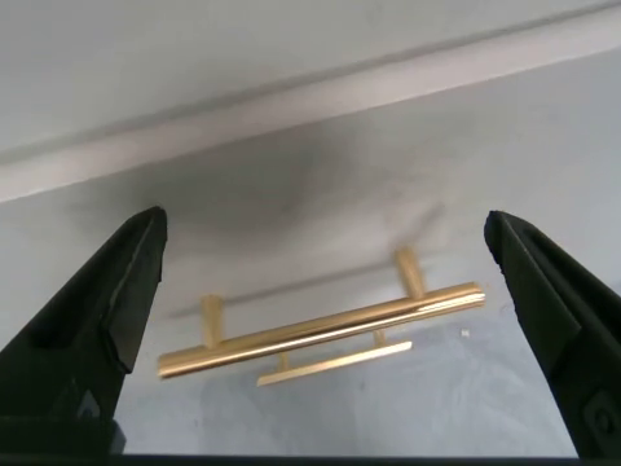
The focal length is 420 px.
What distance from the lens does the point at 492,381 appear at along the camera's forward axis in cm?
55.5

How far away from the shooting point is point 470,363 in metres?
0.57

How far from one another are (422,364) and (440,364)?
24 millimetres

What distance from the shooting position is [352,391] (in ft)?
1.89

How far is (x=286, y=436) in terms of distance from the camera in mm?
564

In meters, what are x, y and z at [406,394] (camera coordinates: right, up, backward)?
(0.128, -0.215, -0.563)

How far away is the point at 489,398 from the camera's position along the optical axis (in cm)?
54.8

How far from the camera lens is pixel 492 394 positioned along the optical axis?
0.55 metres

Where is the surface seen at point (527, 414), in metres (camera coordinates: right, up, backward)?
(0.273, -0.229, -0.535)

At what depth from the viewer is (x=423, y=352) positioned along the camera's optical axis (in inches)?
22.77

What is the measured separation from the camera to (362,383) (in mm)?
577
